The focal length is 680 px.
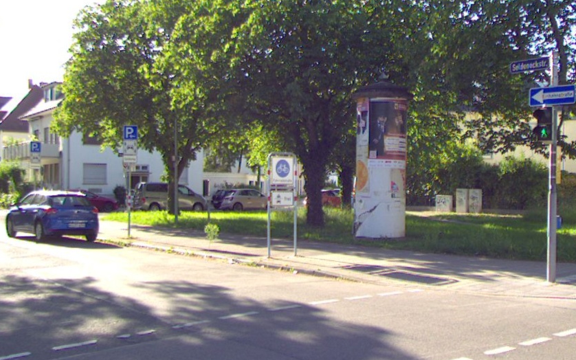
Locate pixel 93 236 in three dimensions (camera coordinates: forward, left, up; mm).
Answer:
(20447, 5819, -1627)

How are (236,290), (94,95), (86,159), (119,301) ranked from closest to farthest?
(119,301) < (236,290) < (94,95) < (86,159)

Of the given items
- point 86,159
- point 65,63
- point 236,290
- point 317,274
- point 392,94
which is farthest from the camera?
point 86,159

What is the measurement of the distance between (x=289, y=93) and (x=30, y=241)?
28.0 ft

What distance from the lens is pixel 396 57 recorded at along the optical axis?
66.9 feet

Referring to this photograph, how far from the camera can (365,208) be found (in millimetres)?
17969

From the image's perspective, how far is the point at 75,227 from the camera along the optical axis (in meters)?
19.7

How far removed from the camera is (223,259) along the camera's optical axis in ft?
47.8

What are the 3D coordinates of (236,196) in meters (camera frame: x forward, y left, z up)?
(42.45, 3.22, -0.97)

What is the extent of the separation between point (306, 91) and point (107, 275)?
12.8 m

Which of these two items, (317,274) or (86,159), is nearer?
(317,274)

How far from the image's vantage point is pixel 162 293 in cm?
965

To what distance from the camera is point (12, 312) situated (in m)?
8.47

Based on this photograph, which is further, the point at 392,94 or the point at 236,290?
the point at 392,94

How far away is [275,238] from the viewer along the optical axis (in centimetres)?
1834

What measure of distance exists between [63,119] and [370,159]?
17.6 meters

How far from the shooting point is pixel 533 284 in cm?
1073

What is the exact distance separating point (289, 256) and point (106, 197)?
32.5 metres

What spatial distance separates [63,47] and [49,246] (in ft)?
54.0

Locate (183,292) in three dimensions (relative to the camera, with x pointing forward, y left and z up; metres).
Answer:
(9.64, 1.47, -1.53)

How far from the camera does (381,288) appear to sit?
400 inches

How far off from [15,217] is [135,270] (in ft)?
35.1
